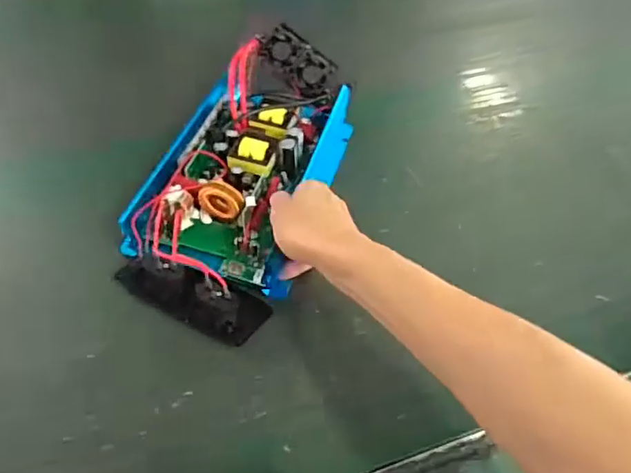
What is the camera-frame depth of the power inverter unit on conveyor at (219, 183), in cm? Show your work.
Opposite edges: (336, 63), (161, 311)
Real size across the line of sight ≈ 30.7 cm
Apparent size = √((336 - 161)² + (311 - 63)²) = 304 px
Focal length ≈ 520 px
Distance from the camera = focal length × real size / apparent size = 520 × 30.7 / 304 = 52.5 cm
